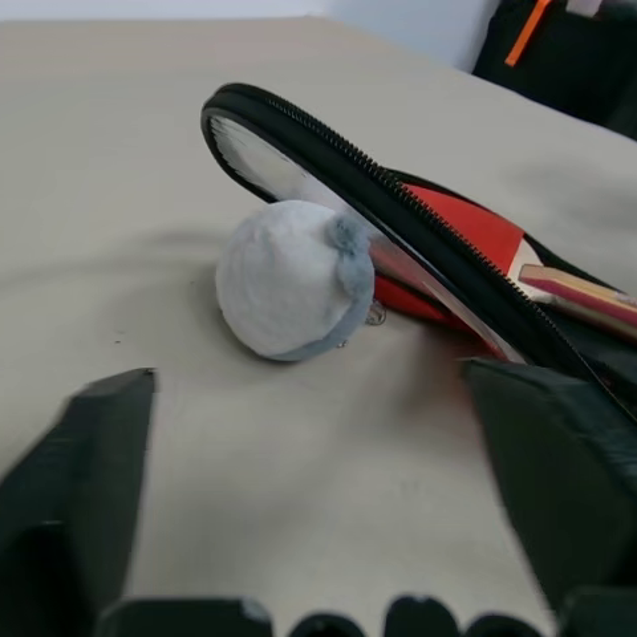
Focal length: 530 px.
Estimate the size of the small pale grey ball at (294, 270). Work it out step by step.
Real size ~ 6.5 cm
Edge pixels: (294, 199), (294, 361)
Size in the image = 361 - 199 = 162 px
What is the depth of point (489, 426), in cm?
9.8
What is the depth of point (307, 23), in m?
0.775
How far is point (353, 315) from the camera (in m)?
0.203
